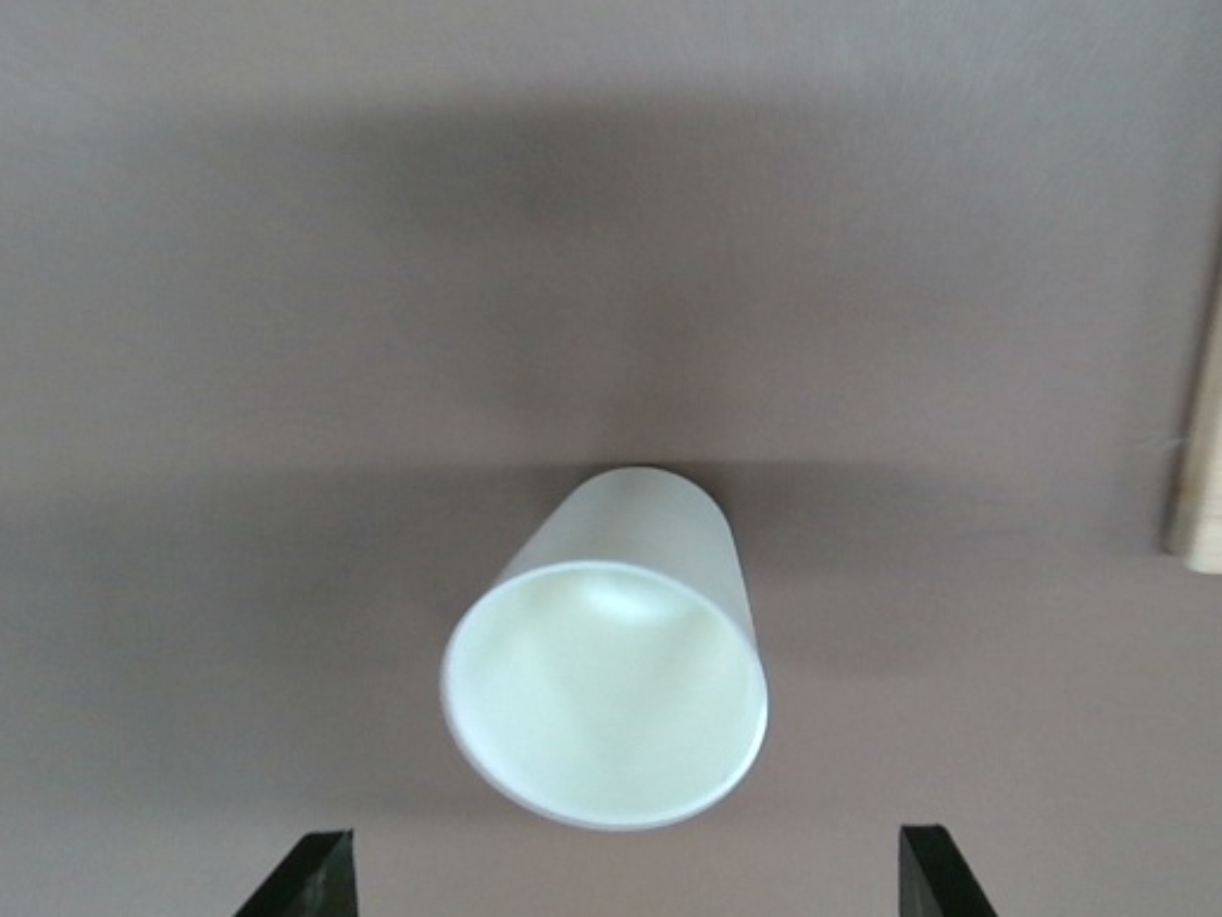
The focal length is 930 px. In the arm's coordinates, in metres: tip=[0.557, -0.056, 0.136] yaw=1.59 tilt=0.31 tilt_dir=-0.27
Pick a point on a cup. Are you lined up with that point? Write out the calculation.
Cup: pixel (618, 668)
Spot straight below the gripper: (687, 528)
Gap right in the picture: about -0.017 m
Gap up in the picture: about -0.027 m
Picture right, in the arm's axes = (cos(yaw), sin(yaw)) = (cos(1.59), sin(1.59)) = (-0.019, 1.000)
Picture up, in the arm's axes = (-sin(yaw), cos(yaw)) = (-1.000, -0.019)
Move = gap right * picture right + gap up * picture up = -0.017 * (-0.019, 1.000) + (-0.027) * (-1.000, -0.019) = (0.027, -0.016) m
Target = tip + move = (0.557, -0.056) + (0.027, -0.016) = (0.584, -0.072) m
Distance to move = sqrt(0.027^2 + (-0.016)^2) = 0.031 m
Lined up (within 0.02 m)? 0.031 >= 0.02, so no
